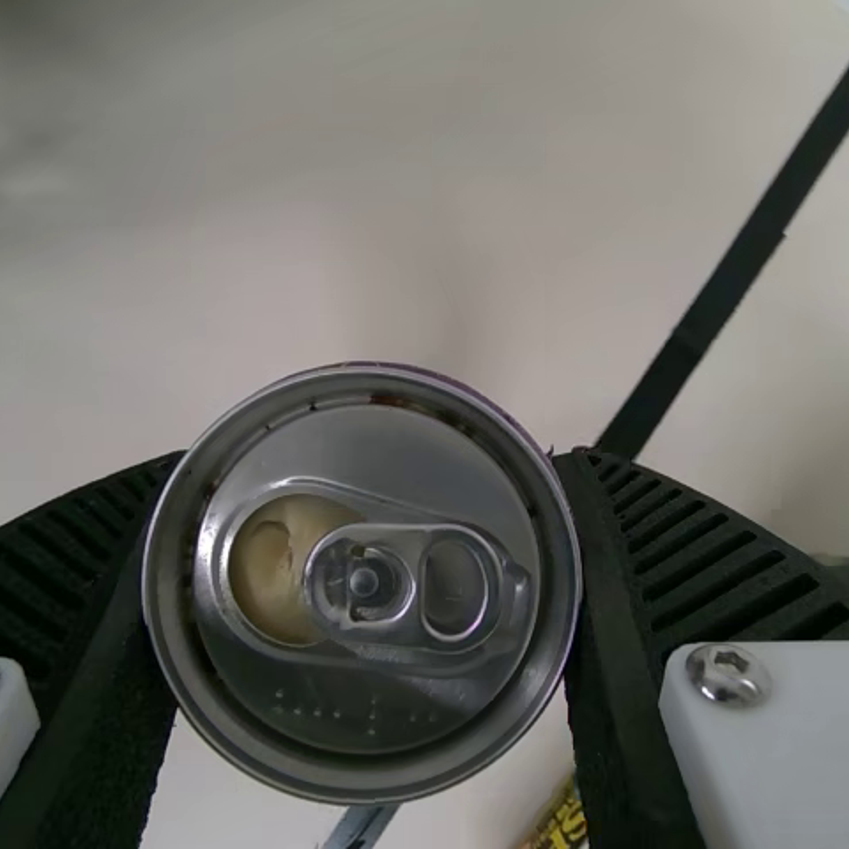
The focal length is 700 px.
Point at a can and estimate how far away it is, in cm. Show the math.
Location: (363, 573)
Endpoints: (282, 380), (445, 787)
Span in the image = √((445 - 282)² + (787 - 380)²) = 438 px
True span ≈ 5.4 cm
Distance from the camera = focal length · true span / span in the image = 700 · 5.4 / 438 = 8.6 cm
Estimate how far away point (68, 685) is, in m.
0.071
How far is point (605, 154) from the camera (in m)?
0.326
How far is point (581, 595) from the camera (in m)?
0.086
